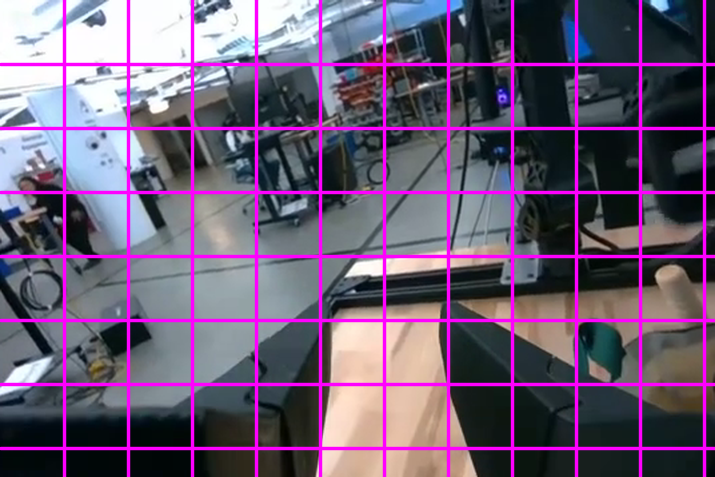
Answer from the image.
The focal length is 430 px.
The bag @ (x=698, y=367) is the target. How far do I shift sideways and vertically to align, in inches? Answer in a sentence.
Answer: The offset is 7.9 inches to the right and 4.1 inches down.
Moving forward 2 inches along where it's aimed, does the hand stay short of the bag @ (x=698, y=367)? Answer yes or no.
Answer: Yes.
